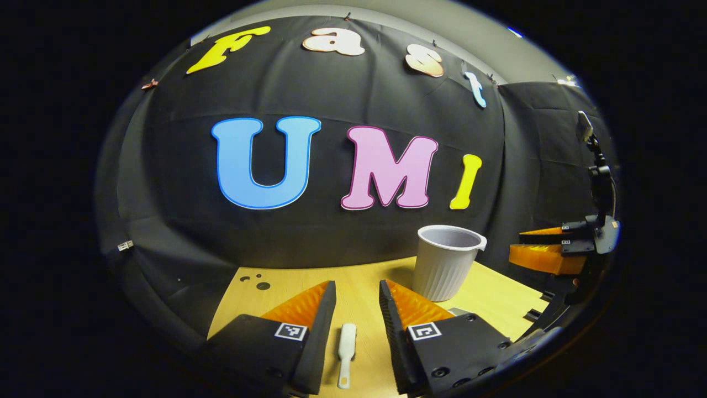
* **closer one (the point at column 309, row 78, the point at column 463, row 134):** The point at column 309, row 78
* **the point at column 456, row 205 camera distance:** 62.7 cm
* **the point at column 212, row 226 depth beyond the point at column 302, row 323:** 37.6 cm
* **the point at column 272, row 124 range from camera:** 38.4 cm
* **camera range to the point at column 433, row 163:** 55.1 cm
